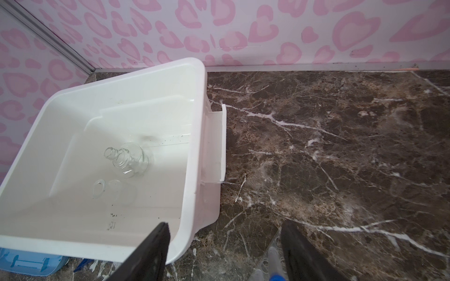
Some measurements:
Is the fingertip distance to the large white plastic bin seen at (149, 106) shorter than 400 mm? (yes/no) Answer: yes
